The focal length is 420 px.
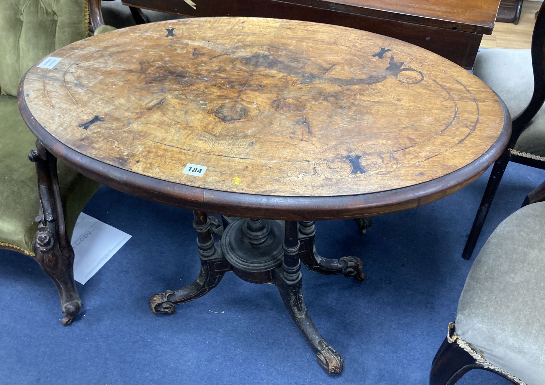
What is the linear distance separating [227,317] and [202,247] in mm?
320

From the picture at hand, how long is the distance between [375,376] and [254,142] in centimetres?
93

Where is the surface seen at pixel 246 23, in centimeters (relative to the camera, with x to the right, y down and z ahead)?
(-10, -62, 155)

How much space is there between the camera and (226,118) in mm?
1051

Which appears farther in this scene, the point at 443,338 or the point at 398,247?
the point at 398,247

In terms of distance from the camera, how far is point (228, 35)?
148 cm

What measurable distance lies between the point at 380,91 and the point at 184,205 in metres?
0.64

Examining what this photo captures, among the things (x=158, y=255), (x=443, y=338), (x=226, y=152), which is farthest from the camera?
(x=158, y=255)

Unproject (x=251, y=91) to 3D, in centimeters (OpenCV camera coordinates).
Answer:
(-6, -28, 117)

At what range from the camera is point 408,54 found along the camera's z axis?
1354 mm

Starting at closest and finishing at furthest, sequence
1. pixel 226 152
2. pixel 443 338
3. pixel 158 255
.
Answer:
pixel 226 152
pixel 443 338
pixel 158 255

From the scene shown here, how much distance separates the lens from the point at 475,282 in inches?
39.3

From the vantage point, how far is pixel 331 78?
1234 mm

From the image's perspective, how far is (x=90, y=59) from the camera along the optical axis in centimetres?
128

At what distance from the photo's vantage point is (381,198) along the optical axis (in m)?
0.83

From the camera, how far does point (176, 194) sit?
842mm

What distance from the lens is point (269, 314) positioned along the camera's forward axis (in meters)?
1.59

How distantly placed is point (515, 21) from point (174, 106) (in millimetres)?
3593

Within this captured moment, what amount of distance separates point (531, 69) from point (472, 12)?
0.33m

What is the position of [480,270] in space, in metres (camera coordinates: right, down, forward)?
(0.50, 0.19, 1.02)

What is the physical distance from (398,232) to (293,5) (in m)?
1.11

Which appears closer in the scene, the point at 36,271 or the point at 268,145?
the point at 268,145
